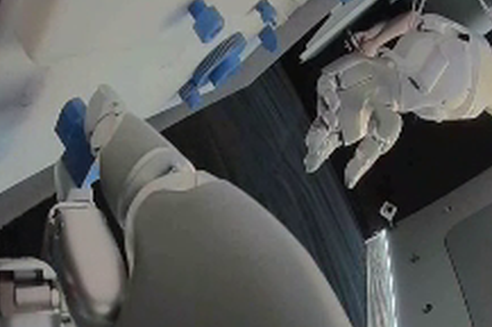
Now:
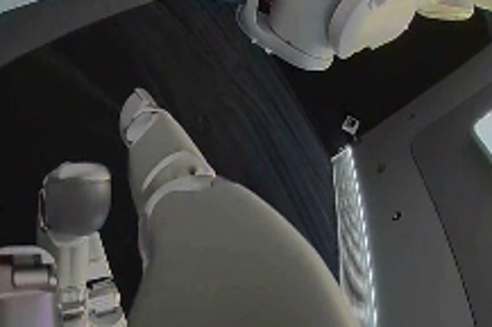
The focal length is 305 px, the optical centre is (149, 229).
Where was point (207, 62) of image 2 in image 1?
[264, 139]
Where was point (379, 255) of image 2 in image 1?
out of view
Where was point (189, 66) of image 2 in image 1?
[249, 142]
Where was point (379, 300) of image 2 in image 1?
out of view
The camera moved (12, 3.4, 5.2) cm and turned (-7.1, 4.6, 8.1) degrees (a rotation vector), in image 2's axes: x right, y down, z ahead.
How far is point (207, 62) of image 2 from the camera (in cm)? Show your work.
Match in image 1: (264, 139)
Lens distortion: too large to triangulate
Estimated depth ≈ 142.1 cm
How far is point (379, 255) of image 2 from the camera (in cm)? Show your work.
Match in image 1: out of view, so can't triangulate
Estimated depth ≈ 157.9 cm
